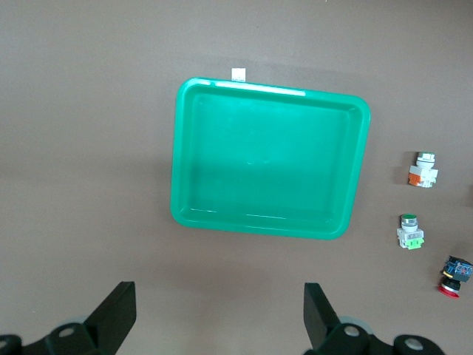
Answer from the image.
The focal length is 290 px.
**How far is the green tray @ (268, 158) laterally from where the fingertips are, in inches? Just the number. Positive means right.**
2.5

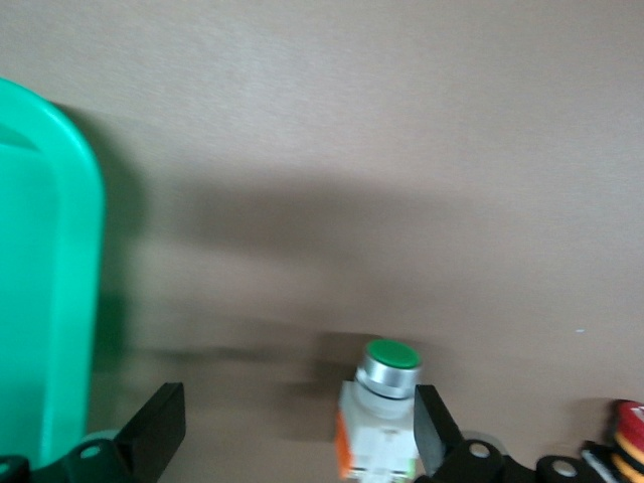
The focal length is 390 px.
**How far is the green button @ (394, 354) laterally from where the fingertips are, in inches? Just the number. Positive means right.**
1.7

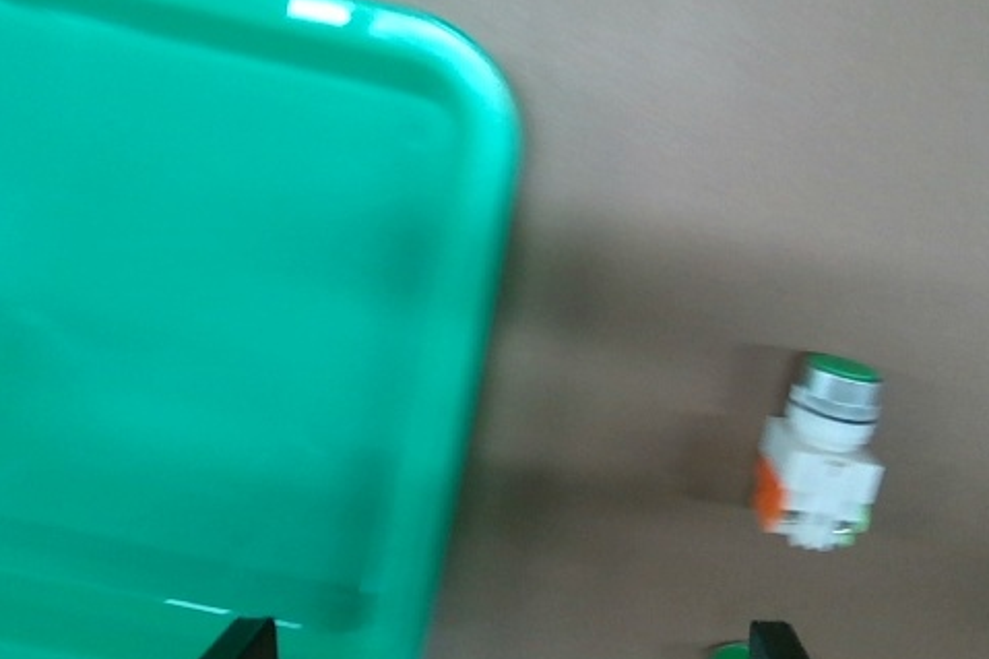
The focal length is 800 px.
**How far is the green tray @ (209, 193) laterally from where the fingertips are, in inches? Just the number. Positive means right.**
-4.6

